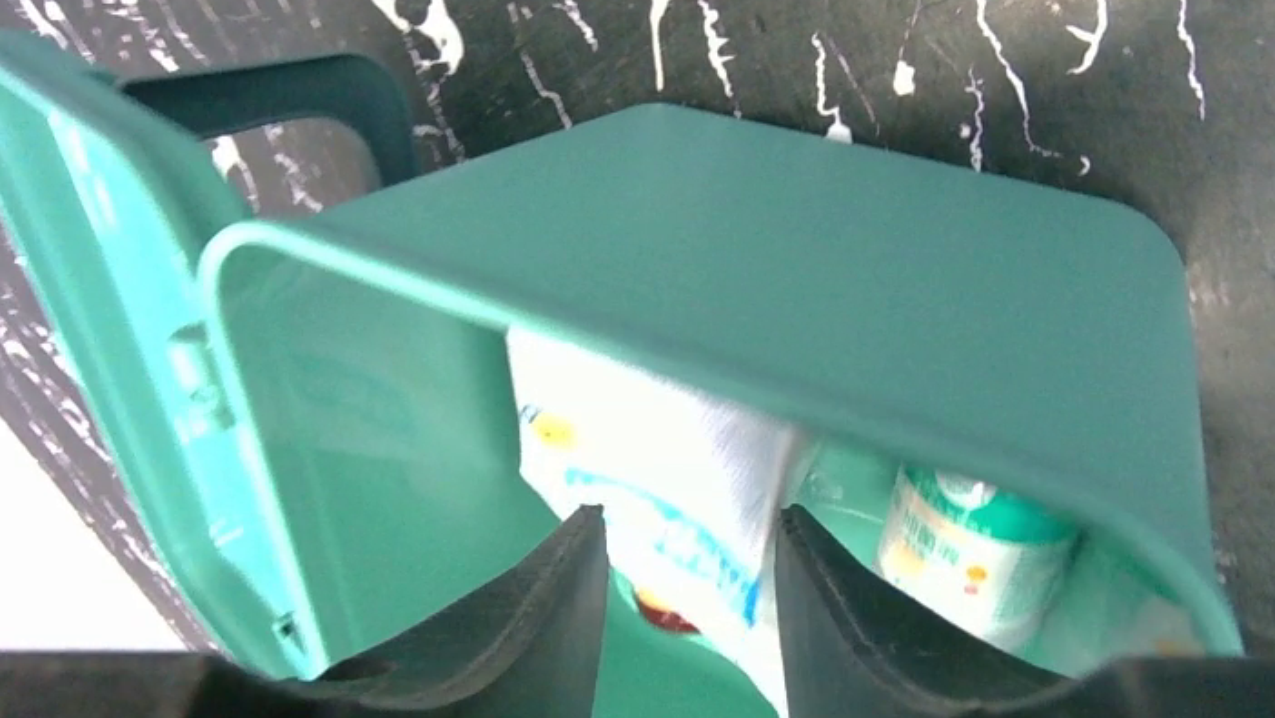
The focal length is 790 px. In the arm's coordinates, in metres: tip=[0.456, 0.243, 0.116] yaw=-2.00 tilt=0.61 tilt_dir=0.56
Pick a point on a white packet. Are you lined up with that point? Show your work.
White packet: at (642, 446)
Where the gripper would land if it went straight down: (754, 445)
Offset right in the picture ≈ -0.027 m
Offset up in the picture ≈ -0.007 m
Picture right, in the arm's axes = (cos(yaw), sin(yaw)) = (cos(-2.00), sin(-2.00)) = (-0.416, -0.909)
Picture up, in the arm's axes = (-sin(yaw), cos(yaw)) = (0.909, -0.416)
Move = offset right * picture right + offset up * picture up = -0.027 * (-0.416, -0.909) + (-0.007) * (0.909, -0.416) = (0.005, 0.027) m
Goal = tip + move = (0.456, 0.243) + (0.005, 0.027) = (0.461, 0.270) m
Length of the move = sqrt(0.005^2 + 0.027^2) = 0.027 m
Lined up (within 0.02 m)? 0.027 >= 0.02, so no
